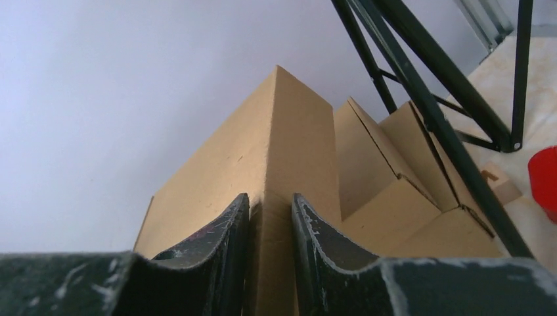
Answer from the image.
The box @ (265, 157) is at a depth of 14.6 centimeters.
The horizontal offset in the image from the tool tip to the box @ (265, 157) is 0.3 centimeters left.
